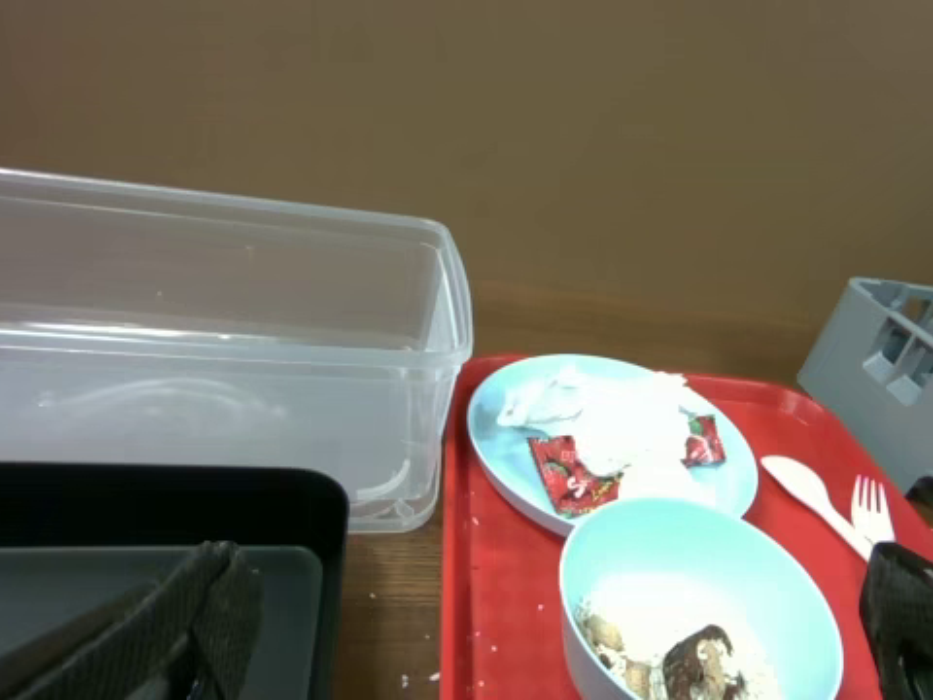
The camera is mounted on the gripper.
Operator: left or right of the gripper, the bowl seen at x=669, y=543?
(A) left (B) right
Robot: (B)
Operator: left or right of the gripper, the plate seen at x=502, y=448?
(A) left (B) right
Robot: (A)
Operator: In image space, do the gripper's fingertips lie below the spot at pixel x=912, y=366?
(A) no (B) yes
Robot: (B)
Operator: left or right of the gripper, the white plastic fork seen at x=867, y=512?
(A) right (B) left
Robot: (A)
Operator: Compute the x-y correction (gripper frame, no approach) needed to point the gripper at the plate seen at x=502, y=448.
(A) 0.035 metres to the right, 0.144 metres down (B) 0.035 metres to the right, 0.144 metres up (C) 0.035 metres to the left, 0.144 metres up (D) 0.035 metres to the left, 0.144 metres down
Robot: (D)
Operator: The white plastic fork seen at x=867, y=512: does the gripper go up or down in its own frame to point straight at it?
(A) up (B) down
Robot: (B)
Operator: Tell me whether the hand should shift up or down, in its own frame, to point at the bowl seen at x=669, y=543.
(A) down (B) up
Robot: (A)
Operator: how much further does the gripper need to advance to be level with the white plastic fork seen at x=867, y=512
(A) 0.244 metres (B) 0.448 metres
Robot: (A)
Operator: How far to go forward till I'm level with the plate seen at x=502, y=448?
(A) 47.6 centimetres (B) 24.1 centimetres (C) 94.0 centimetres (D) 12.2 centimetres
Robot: (B)
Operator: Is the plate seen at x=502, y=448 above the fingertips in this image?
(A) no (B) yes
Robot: (B)
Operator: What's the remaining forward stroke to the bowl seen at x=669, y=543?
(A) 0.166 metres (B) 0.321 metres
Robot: (A)
